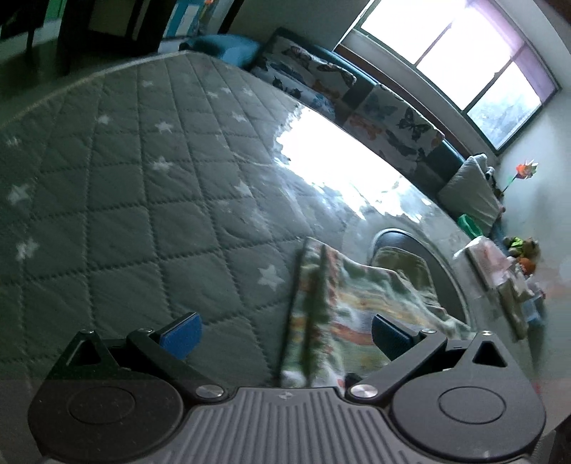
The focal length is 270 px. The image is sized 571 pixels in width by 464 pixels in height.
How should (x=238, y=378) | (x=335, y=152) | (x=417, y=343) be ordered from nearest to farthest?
(x=417, y=343) < (x=238, y=378) < (x=335, y=152)

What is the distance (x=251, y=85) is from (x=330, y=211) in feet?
1.100

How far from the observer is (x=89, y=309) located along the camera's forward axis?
5.15 inches

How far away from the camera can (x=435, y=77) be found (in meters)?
1.913

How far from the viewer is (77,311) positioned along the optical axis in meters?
0.125

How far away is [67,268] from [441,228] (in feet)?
2.043

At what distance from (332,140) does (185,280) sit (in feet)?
1.282

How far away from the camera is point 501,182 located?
2.036 metres

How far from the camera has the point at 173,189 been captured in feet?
0.715

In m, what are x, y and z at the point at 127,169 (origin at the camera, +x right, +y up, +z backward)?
(-0.146, 0.075, -0.203)

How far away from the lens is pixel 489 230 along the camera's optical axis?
5.628ft

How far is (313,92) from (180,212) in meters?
1.557

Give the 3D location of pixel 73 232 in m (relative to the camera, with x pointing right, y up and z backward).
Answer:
(-0.157, 0.014, -0.148)

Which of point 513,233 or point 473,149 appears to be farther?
point 473,149

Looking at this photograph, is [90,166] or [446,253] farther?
[446,253]

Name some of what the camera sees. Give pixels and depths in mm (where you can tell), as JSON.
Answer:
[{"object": "grey quilted star-print mattress", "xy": [143, 178], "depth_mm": 207}, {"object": "patterned garment", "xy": [332, 303], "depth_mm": 209}, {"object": "bright window", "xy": [464, 64]}, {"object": "round dark basin", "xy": [428, 261]}]

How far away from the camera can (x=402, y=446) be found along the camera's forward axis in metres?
0.038

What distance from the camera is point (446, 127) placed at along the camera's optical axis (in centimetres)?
191.4
